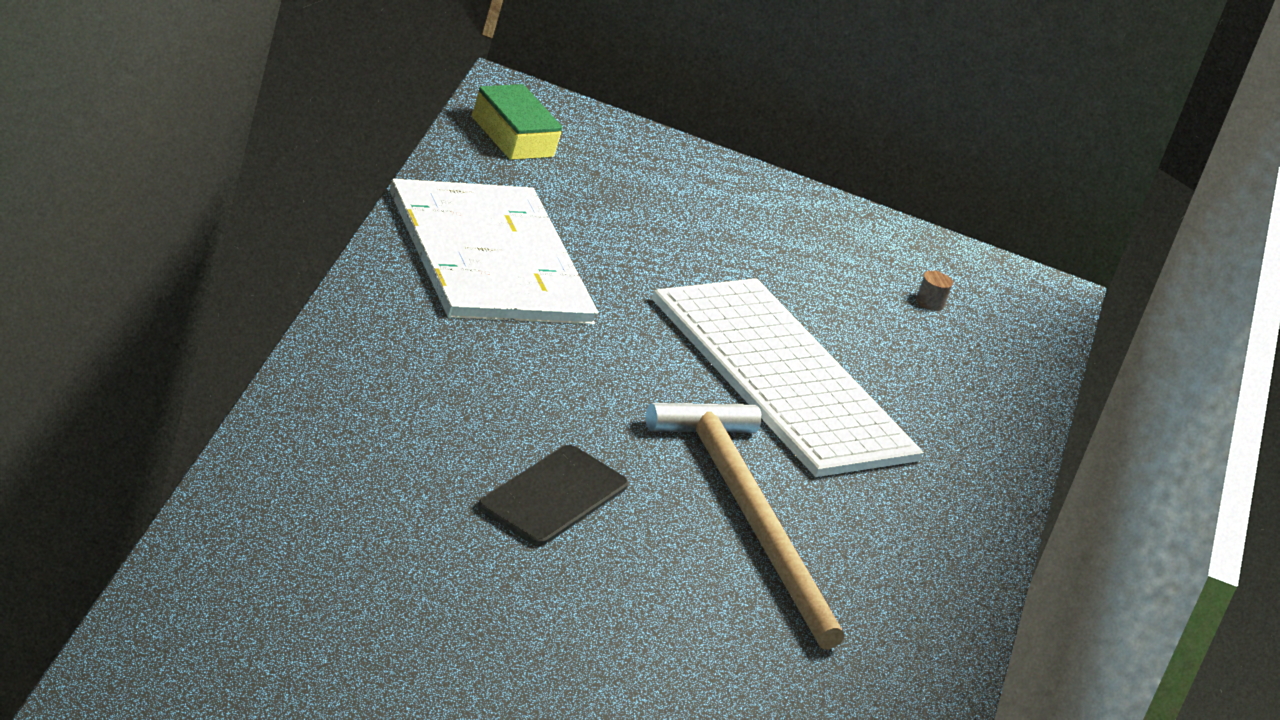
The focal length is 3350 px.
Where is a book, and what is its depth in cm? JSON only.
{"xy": [492, 252], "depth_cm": 334.4}
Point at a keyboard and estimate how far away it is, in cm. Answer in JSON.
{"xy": [787, 377], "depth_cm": 329.3}
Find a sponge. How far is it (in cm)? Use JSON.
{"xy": [516, 121], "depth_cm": 352.9}
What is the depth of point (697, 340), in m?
3.320
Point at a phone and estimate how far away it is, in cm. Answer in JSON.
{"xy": [553, 494], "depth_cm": 303.3}
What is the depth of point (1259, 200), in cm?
283.3
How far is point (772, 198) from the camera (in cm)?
362.3
